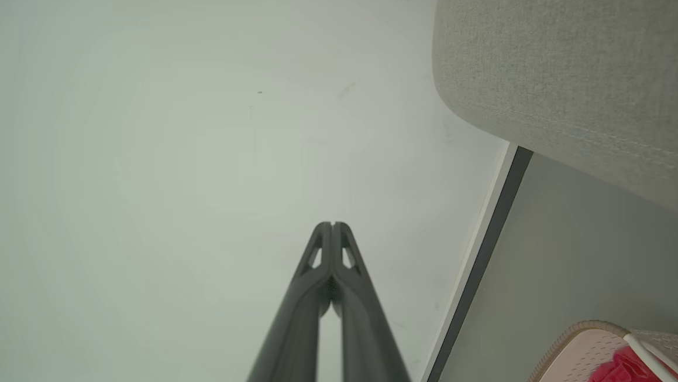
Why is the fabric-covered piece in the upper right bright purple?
It's not purple; it's beige-grey.

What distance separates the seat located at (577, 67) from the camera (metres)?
~0.178 metres

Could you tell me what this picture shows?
A grey two-fingered gripper points toward a plain pale surface, with a rounded beige-grey fabric piece at the upper right, a dark strip running along the pale surface's edge, and part of a pinkish container holding something red in the lower right corner.

